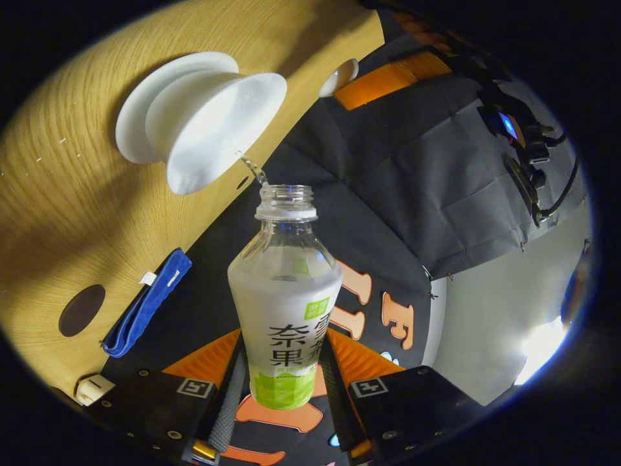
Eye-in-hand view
1. Depth estimate for the spot at pixel (286, 243), please. (Unit: inches) Return JSON.
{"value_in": 3.7}
2. Which is nearer to us in this shot, the spot at pixel (313, 343) or the spot at pixel (434, 120)? Return JSON.
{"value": "spot at pixel (313, 343)"}
3. Of the spot at pixel (365, 277) and the spot at pixel (207, 228), which lies nearer to the camera? Return JSON.
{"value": "spot at pixel (207, 228)"}
4. Could you tell me how far apart the spot at pixel (434, 120) and the spot at pixel (114, 166) really are, in inches? Return JSON.
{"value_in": 42.8}
5. Range to the spot at pixel (114, 166), in inches? Return JSON.
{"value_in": 3.5}
6. Looking at this photo, what's the depth of the spot at pixel (234, 370), in inches? Return JSON.
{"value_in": 3.1}
